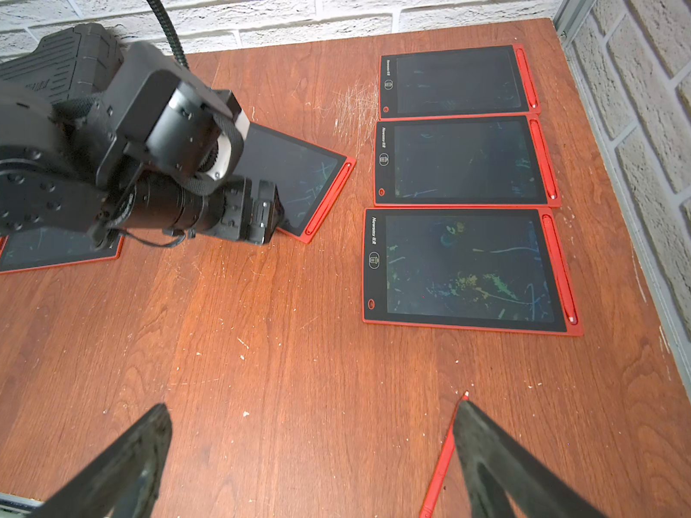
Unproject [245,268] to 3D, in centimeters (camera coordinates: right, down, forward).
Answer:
(-13.1, 1.1, 36.6)

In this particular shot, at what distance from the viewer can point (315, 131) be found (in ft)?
1.468

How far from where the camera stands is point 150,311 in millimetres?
348

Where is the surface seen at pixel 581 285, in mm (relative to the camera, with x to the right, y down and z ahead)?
(258, 27, 352)

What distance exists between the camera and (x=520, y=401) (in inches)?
12.16

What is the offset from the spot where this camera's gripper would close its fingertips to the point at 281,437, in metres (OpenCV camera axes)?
(-0.058, 0.122, 0.202)

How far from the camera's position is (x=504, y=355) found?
32.5cm

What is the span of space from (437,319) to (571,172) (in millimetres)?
259

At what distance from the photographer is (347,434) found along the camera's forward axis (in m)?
0.298

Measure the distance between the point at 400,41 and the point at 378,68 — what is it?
74 mm

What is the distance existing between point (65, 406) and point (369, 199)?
0.439 metres

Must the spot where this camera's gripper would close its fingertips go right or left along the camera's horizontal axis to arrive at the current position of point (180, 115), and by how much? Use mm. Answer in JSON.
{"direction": "left", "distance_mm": 96}

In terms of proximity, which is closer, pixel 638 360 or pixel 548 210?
pixel 638 360

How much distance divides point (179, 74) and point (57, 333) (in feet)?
1.229

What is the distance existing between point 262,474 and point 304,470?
0.138 feet

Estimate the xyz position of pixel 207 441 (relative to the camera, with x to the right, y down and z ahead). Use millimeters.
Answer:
(-147, 180, 295)

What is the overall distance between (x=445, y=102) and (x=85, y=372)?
1.962 ft

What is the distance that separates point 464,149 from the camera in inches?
16.70

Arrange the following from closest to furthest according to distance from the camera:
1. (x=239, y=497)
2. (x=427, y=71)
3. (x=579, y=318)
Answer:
(x=239, y=497) < (x=579, y=318) < (x=427, y=71)

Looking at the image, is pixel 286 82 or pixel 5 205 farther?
pixel 286 82

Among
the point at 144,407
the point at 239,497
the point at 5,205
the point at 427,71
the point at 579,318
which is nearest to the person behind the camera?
the point at 5,205

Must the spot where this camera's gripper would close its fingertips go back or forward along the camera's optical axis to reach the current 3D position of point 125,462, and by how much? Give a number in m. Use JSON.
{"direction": "back", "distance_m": 0.027}

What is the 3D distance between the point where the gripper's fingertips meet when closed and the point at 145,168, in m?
0.191

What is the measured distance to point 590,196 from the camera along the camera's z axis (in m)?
0.391

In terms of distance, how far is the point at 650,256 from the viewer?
1.302 feet

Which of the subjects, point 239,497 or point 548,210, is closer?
point 239,497

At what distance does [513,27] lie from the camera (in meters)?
0.516
